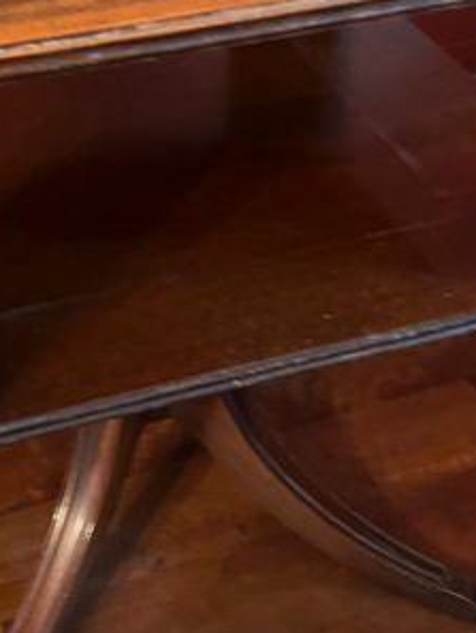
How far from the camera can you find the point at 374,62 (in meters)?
1.28

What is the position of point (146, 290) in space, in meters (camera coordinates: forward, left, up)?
(1.02, 0.08, 0.02)

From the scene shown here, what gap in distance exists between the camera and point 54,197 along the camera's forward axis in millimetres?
1105

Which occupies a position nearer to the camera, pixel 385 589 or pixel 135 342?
pixel 135 342

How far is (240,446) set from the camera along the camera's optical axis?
1.30 meters

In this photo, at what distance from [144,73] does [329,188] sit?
0.26 meters

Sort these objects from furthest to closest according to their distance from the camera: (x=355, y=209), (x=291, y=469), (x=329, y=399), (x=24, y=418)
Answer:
(x=329, y=399), (x=291, y=469), (x=355, y=209), (x=24, y=418)

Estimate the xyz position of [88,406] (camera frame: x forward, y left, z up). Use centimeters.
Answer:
(93, 11, -7)

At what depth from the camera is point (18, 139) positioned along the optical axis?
116 centimetres

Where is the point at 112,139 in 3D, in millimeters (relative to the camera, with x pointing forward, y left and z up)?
(1179, 120, 170)

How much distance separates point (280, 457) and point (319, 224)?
361 mm

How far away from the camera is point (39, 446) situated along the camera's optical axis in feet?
5.37

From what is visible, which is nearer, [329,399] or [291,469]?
[291,469]

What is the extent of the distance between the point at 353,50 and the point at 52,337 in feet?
1.68

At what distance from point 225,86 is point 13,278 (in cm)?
34

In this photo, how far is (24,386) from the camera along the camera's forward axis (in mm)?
940

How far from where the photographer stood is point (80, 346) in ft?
3.18

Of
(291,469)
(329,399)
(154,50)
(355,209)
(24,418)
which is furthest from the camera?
(329,399)

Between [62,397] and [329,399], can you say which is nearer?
[62,397]

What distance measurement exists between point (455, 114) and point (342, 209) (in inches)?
7.5

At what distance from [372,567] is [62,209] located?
0.58m

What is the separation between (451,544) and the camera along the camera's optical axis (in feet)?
5.05

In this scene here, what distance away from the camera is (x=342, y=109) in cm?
122
